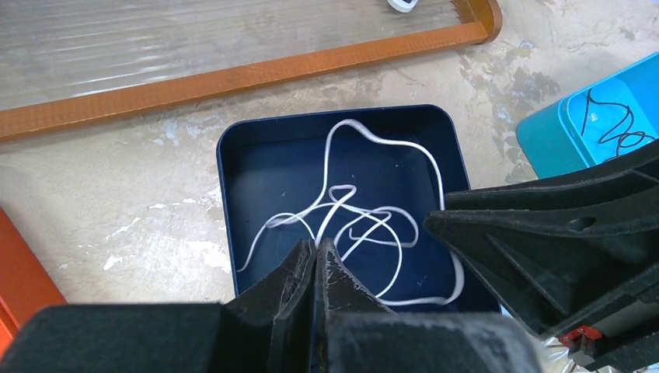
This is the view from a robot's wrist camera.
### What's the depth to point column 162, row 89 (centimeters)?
25.7

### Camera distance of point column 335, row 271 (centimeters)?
10.1

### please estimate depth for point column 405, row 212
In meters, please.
0.303

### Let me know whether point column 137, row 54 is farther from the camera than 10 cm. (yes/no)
yes

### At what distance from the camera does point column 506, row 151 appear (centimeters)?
34.5

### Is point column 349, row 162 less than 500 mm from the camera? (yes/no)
yes

